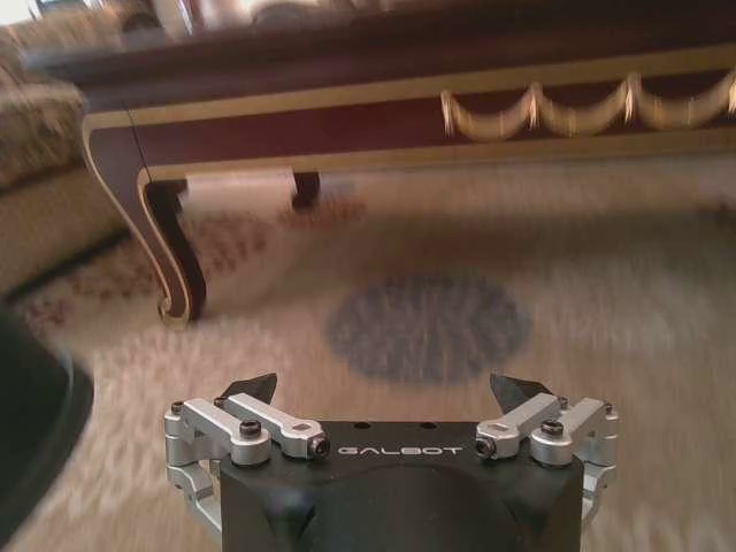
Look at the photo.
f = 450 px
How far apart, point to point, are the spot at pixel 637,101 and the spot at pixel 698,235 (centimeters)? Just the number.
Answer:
70
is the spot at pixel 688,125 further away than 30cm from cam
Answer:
yes
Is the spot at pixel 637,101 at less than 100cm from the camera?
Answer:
yes
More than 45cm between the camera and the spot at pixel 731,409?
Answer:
yes
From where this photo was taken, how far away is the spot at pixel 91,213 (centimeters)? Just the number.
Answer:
124
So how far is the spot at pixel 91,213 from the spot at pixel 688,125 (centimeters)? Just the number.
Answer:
134
